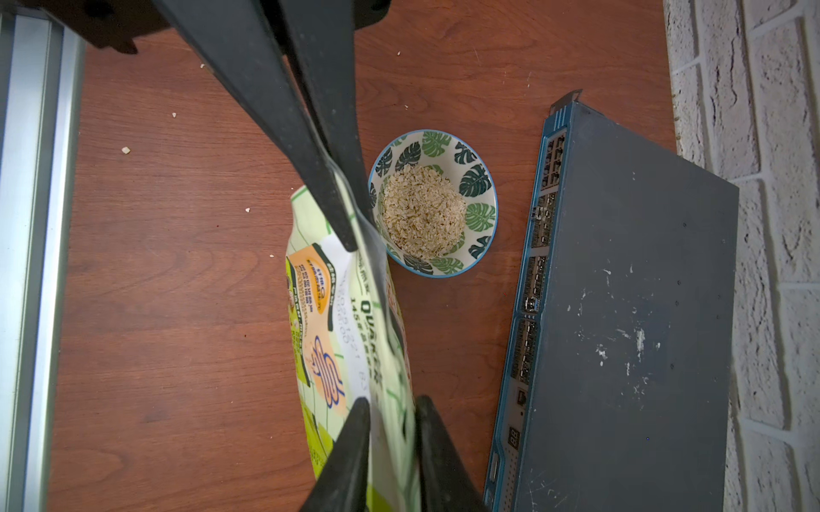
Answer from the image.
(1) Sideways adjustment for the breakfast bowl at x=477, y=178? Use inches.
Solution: 3.0 inches to the right
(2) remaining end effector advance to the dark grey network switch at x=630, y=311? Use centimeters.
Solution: 20.2 centimeters
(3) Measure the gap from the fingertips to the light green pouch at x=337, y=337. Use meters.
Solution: 0.039 meters
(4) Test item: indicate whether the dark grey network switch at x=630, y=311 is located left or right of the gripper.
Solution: right
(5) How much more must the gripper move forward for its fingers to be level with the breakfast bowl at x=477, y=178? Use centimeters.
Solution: 21.4 centimeters
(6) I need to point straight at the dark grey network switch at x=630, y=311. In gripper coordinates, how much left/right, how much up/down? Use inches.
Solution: 10.4 inches to the right and 4.5 inches down
